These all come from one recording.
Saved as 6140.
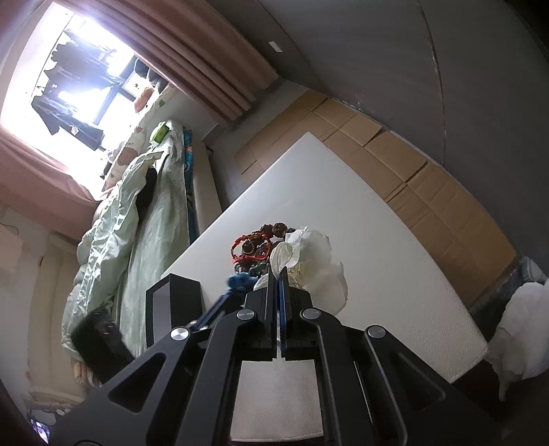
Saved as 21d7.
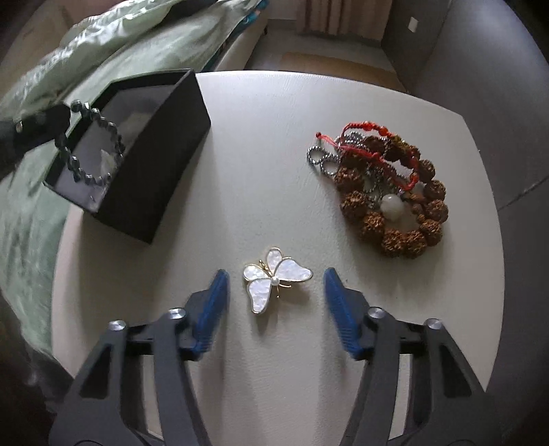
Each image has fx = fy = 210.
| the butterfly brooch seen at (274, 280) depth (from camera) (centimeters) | 12 |
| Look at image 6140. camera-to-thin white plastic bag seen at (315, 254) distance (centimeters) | 13 |
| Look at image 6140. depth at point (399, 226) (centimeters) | 18 |
